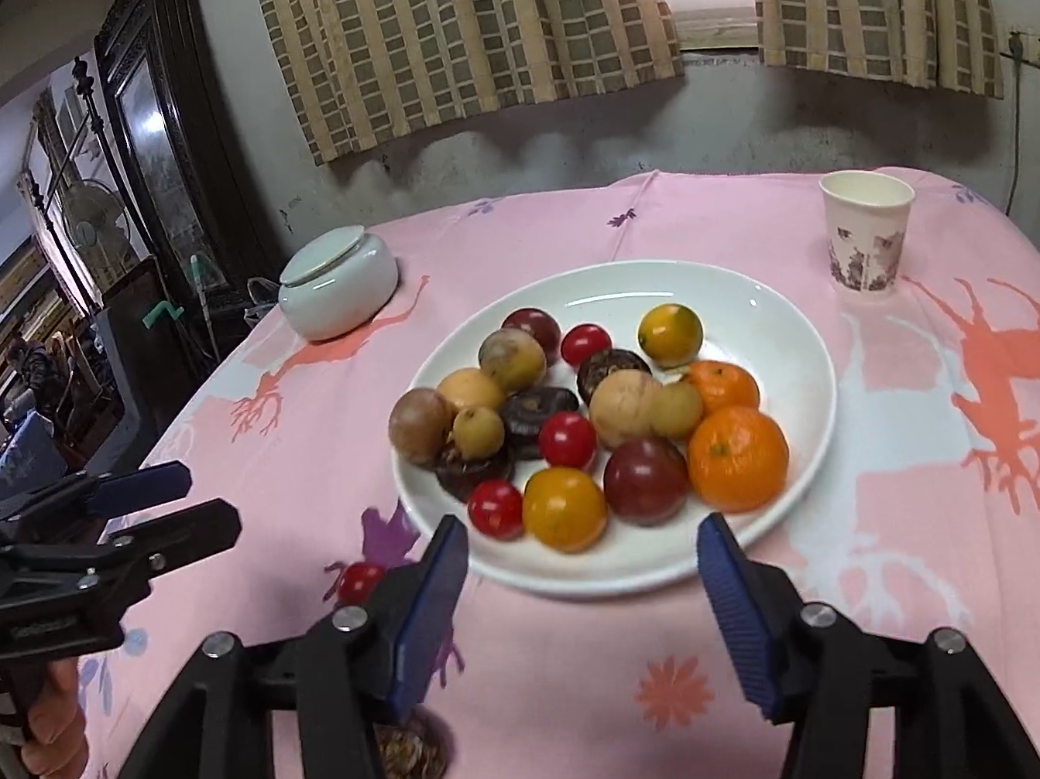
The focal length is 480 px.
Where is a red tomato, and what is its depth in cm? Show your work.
Position in the image: (494, 507)
Opposite edges: (495, 480), (495, 538)
Span in pixels = 538 − 480 = 58 px
Real span ≈ 2.8 cm
Depth = focal length × real span ÷ span in pixels = 480 × 2.8 ÷ 58 = 23.2 cm
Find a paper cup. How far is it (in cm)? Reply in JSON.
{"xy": [868, 263], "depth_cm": 28.2}
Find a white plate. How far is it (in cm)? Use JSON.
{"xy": [756, 329], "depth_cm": 29.0}
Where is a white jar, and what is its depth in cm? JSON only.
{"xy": [334, 284], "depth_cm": 41.4}
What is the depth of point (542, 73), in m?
0.67
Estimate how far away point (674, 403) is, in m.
0.21
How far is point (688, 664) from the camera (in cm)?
17.5
